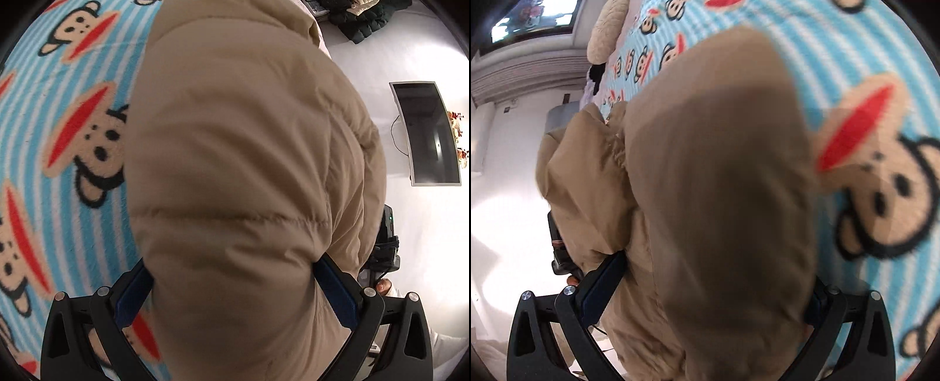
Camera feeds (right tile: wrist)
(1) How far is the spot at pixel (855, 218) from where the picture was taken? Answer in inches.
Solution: about 2.2 in
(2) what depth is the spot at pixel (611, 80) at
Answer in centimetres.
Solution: about 38.6 cm
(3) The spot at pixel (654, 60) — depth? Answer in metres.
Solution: about 0.185 m
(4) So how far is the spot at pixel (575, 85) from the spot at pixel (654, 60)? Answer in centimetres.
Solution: about 242.1 cm
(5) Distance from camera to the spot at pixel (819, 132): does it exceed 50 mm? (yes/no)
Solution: yes
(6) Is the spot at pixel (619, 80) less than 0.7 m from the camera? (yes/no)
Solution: yes
